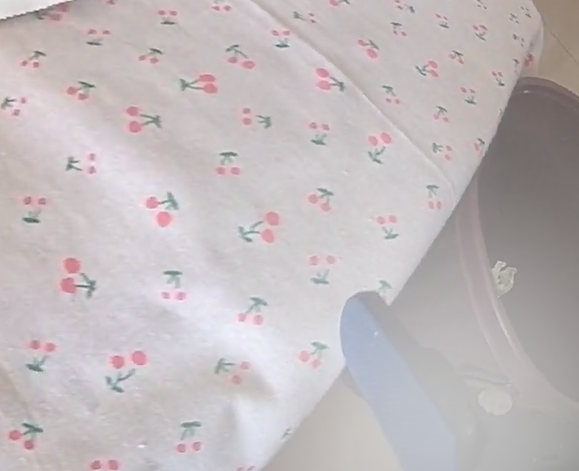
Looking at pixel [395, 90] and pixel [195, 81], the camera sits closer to pixel [195, 81].
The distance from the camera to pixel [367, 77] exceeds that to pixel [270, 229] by 0.054 meters.
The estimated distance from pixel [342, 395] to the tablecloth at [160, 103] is 0.415 meters.
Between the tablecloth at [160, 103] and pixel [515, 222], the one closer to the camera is the tablecloth at [160, 103].
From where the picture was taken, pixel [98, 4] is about 0.225 meters away.
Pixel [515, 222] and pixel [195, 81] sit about 0.416 meters from each other.
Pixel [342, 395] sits 0.533 meters from the camera.
